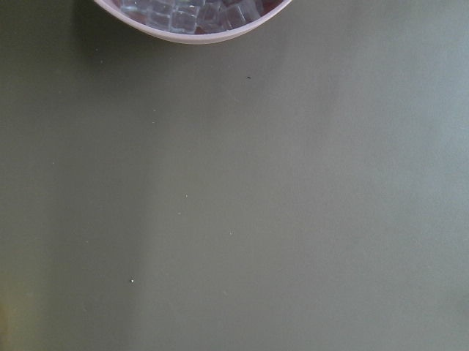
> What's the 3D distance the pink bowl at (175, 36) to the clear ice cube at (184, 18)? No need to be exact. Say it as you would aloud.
Two inches.
